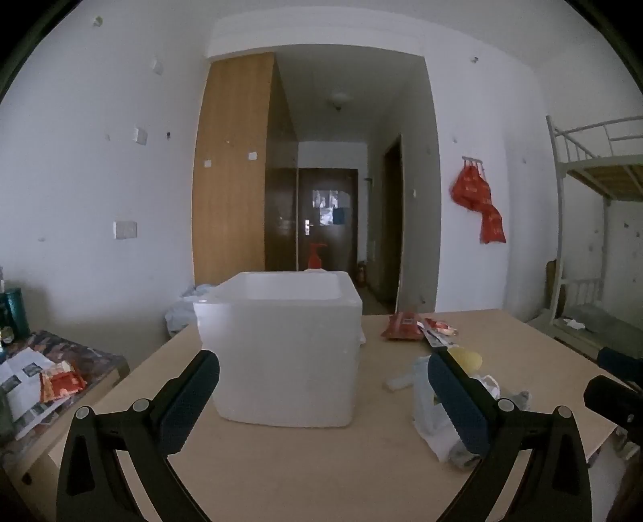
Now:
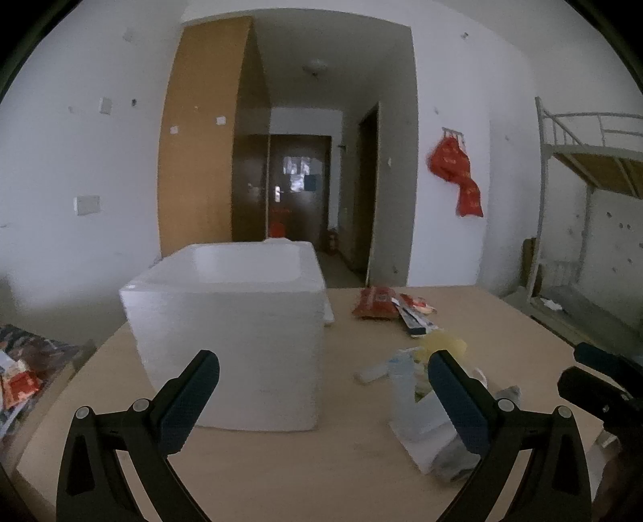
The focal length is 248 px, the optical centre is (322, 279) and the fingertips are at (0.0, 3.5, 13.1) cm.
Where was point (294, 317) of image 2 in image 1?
[337, 325]
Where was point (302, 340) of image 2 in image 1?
[343, 346]
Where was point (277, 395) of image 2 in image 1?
[319, 393]
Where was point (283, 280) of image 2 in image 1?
[326, 298]
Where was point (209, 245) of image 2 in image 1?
[258, 272]
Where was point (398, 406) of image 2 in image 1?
[419, 408]
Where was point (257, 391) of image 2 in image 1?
[300, 392]
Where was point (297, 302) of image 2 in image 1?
[340, 314]
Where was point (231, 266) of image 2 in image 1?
[280, 290]
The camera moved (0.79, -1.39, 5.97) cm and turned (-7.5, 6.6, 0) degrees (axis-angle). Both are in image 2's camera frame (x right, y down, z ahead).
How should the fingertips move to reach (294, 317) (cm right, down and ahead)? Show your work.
Same point in image 1: (337, 325)
Lens distortion: small
Corrected for the turn = (337, 325) rotated by (7.5, -6.6, 0) degrees = (308, 292)
Parallax in y = 292 - 317 = -25 px
Pixels from centre = 292 - 279 = 13 px
Depth = (focal length · move down - pixels from centre · move ahead) / parallax = (248 · (-1.39) - 13 · 5.97) / (-25) = (-344.72 - 77.61) / (-25) = -422.33 / (-25) = 16.9 cm
Right of the camera = (x - centre x) · depth / focal length = (294 - 322) · 16.9 / 248 = -1.9 cm
Down from the camera = (y - centre y) · depth / focal length = (317 - 279) · 16.9 / 248 = 2.6 cm
From the fingertips = (right, down, depth) - fingertips = (-1.9, 2.6, 16.9) - (0.0, 3.5, 13.1) = (-1.9, -0.9, 3.8) cm
Between the fingers? no
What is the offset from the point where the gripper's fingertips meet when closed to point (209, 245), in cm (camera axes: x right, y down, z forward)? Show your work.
Same point in image 1: (258, 272)
Lens distortion: too large to triangulate
Depth by eye ≈ 30.7 cm
Right of the camera ≈ -15.1 cm
Down from the camera ≈ -4.6 cm
From the fingertips = (right, down, depth) - fingertips = (-15.1, -4.6, 30.7) - (0.0, 3.5, 13.1) = (-15.1, -8.1, 17.6) cm
Between the fingers? no
